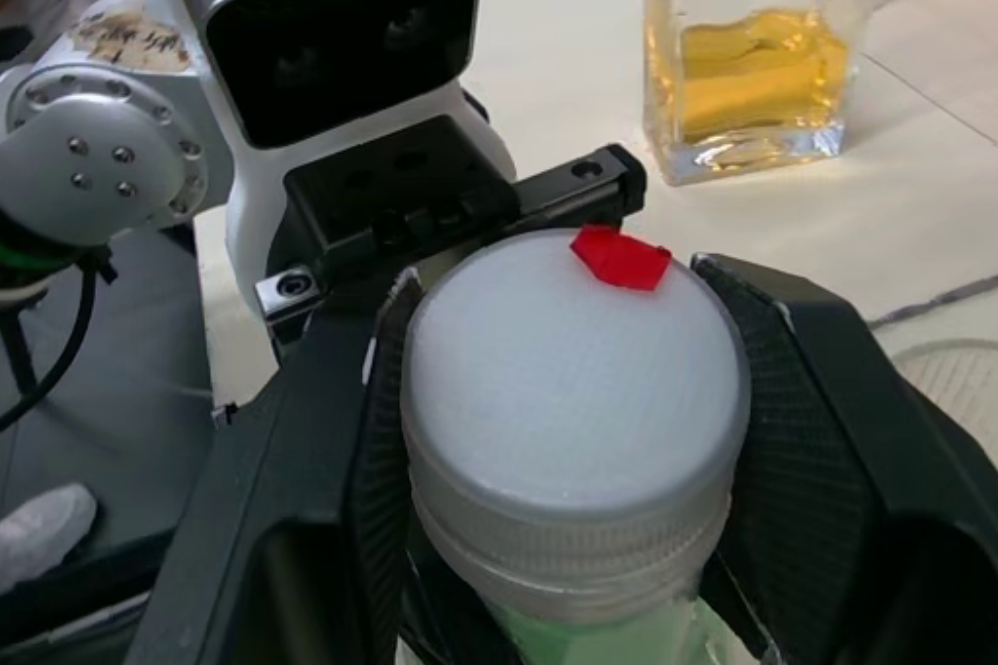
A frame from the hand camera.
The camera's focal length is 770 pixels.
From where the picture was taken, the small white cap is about 74 millimetres away.
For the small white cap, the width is 33 millimetres.
